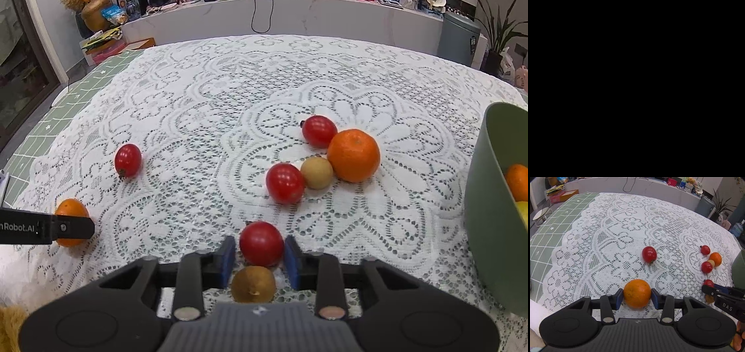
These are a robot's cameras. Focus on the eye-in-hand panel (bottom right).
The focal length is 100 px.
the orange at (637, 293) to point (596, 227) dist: 215mm
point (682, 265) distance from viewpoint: 228mm
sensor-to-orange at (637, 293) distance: 132mm
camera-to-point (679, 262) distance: 229mm
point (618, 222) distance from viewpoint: 268mm
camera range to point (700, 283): 211mm
